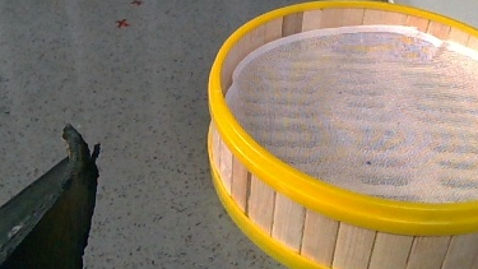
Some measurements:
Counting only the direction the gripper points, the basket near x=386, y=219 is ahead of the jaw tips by 0.086m.
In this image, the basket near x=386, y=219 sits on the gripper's right.
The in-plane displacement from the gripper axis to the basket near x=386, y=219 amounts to 0.050m to the right and 0.109m down.
